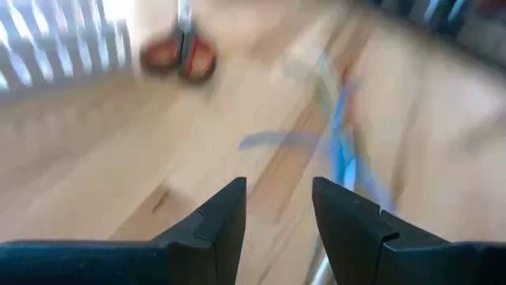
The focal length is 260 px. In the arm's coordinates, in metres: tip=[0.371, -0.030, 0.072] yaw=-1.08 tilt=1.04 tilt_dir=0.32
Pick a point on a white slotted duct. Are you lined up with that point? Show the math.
White slotted duct: pixel (64, 39)
Spot straight below the gripper: (238, 245)
Offset right in the image ~ -0.146 m
Offset up in the image ~ 0.126 m
Image right, in the arm's axes = (cos(yaw), sin(yaw)) = (cos(-1.08), sin(-1.08)) = (0.471, -0.882)
Image up, in the arm's axes = (-sin(yaw), cos(yaw)) = (0.882, 0.471)
Move = offset right * image right + offset up * image up = -0.146 * (0.471, -0.882) + 0.126 * (0.882, 0.471) = (0.042, 0.188) m
Target = tip + move = (0.371, -0.030) + (0.042, 0.188) = (0.413, 0.158) m
Length of the move = sqrt(0.042**2 + 0.188**2) = 0.193 m
Lined up (within 0.02 m)? 0.193 >= 0.02, so no
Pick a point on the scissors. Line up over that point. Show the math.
Scissors: pixel (178, 55)
Spot straight below the gripper: (238, 245)
Offset right in the image ~ -0.071 m
Offset up in the image ~ 0.174 m
Image right, in the arm's axes = (cos(yaw), sin(yaw)) = (cos(-1.08), sin(-1.08)) = (0.471, -0.882)
Image up, in the arm's axes = (-sin(yaw), cos(yaw)) = (0.882, 0.471)
Move = offset right * image right + offset up * image up = -0.071 * (0.471, -0.882) + 0.174 * (0.882, 0.471) = (0.120, 0.145) m
Target = tip + move = (0.371, -0.030) + (0.120, 0.145) = (0.491, 0.115) m
Length of the move = sqrt(0.120**2 + 0.145**2) = 0.188 m
Lined up before the move (within 0.02 m)? 0.188 >= 0.02, so no
